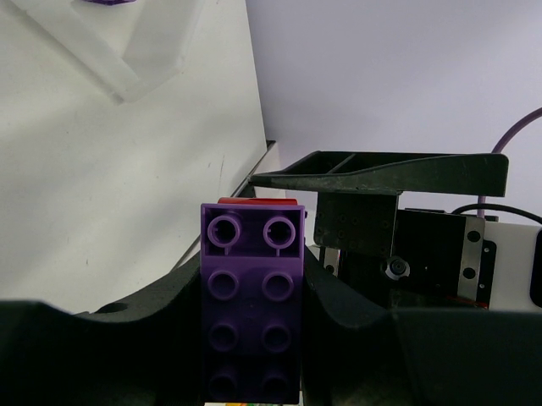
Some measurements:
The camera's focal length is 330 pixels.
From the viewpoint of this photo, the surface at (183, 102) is 49 cm away.
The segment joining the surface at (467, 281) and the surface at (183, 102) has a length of 44 cm.
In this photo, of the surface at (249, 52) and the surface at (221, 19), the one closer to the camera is the surface at (221, 19).
